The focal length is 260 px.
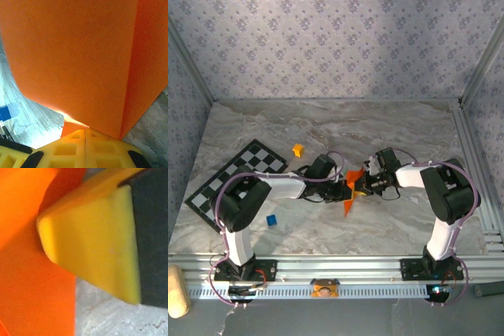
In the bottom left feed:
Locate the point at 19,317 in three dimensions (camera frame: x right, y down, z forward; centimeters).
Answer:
(-2.3, 2.3, 9.5)

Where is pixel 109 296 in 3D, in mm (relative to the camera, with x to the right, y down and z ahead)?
(13, 22, 130)

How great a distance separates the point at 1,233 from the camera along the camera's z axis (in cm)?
8.6

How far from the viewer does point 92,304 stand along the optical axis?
122mm

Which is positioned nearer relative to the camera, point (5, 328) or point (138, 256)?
point (138, 256)

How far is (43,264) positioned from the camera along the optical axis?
0.323 feet

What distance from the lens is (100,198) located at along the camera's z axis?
0.068 metres

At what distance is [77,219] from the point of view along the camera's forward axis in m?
0.076

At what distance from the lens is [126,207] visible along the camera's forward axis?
0.213 feet

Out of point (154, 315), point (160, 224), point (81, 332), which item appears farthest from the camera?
point (154, 315)

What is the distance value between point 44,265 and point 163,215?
50 mm

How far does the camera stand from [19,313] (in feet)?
0.310

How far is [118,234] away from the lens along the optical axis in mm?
68

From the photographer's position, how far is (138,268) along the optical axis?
71 millimetres

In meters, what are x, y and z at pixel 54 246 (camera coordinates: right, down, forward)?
(-0.010, -0.002, 0.089)

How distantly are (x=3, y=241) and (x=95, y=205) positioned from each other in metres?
0.035

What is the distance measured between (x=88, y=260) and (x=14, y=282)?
0.029 metres

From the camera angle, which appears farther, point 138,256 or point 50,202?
point 50,202

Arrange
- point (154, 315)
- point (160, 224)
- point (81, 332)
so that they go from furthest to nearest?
point (154, 315), point (81, 332), point (160, 224)

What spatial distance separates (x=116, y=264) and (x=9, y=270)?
0.038 m

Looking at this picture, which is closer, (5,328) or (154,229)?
(154,229)
